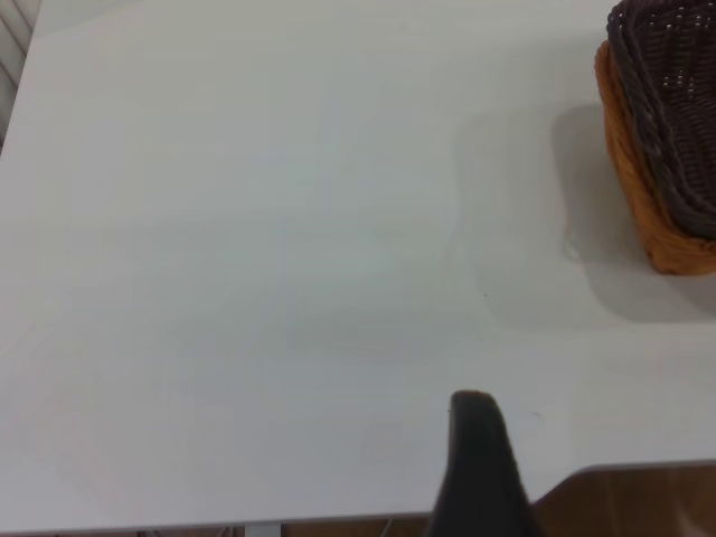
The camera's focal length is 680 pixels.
Operator: Which is closer to where the photo was taken from, the point at [13, 351] or the brown basket at [649, 203]?
Robot: The brown basket at [649, 203] is nearer the lens.
Operator: Is it the case that the point at [198, 63] is closer to the camera than the point at [300, 444]? (Y/N)
Robot: N
Operator: What's the z-distance of the point at [511, 341] from the camera, in cm?
Robot: I'd estimate 50.1 cm.
